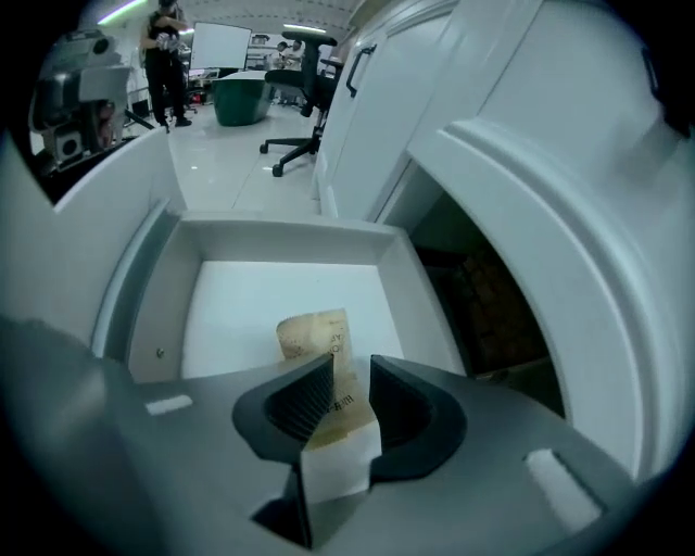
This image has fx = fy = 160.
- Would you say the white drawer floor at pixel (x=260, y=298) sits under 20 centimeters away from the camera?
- yes
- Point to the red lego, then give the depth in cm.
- There isn't a red lego in this view.
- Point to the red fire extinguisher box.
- I can't find the red fire extinguisher box in this picture.
